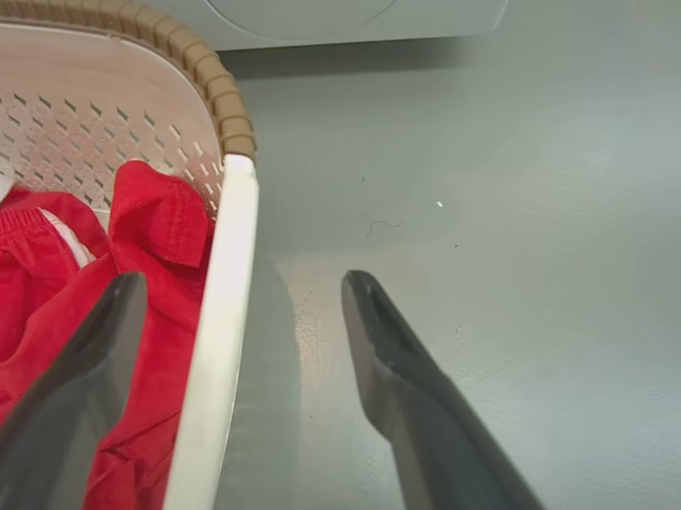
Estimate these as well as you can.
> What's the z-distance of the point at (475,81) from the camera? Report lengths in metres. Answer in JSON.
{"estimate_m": 0.304}
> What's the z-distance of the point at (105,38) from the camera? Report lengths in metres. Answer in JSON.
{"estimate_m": 0.175}
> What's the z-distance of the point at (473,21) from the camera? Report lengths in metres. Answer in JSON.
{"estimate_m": 0.264}
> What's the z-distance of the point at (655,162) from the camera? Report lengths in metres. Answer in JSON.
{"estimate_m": 0.292}
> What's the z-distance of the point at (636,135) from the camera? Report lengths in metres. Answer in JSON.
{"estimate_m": 0.296}
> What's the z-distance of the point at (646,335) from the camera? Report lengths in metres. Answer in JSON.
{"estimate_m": 0.269}
